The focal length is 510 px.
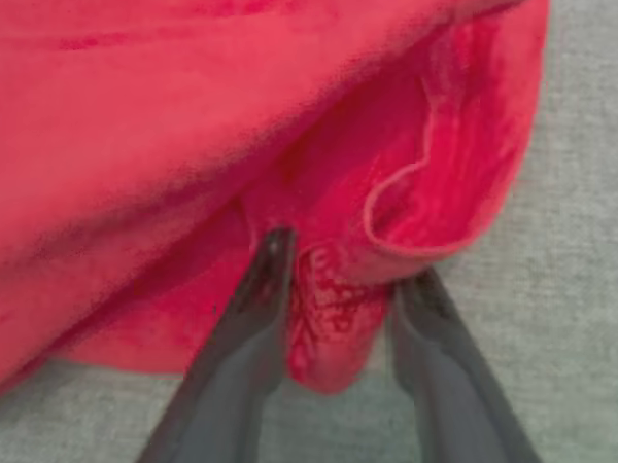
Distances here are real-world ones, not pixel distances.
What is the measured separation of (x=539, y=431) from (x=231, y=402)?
5.5cm

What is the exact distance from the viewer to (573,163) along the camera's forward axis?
0.098 meters

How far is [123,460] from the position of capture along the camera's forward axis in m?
0.088

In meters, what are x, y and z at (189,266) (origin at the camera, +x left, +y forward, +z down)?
(0.021, 0.092, 0.006)

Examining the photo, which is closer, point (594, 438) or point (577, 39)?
point (594, 438)

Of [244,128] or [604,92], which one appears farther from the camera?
[604,92]

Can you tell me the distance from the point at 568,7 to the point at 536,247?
2.35 inches

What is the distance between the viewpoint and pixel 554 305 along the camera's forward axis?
91 millimetres

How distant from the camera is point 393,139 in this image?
9.4cm

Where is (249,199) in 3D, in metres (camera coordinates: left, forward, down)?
(0.011, 0.094, -0.006)

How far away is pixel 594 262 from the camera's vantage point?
92 millimetres

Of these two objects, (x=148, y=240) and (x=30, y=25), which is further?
(x=30, y=25)

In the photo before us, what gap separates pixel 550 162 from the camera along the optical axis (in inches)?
3.87

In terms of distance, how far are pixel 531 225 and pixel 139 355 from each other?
0.250ft

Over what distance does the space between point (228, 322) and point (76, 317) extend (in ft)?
0.076

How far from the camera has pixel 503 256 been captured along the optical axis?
0.094 metres

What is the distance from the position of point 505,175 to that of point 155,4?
8.0 centimetres

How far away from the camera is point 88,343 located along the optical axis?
9.1cm

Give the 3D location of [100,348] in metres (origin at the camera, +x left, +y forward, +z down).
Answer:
(0.036, 0.090, 0.020)

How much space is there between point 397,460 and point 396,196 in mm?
46

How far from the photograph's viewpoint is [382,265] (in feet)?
0.270
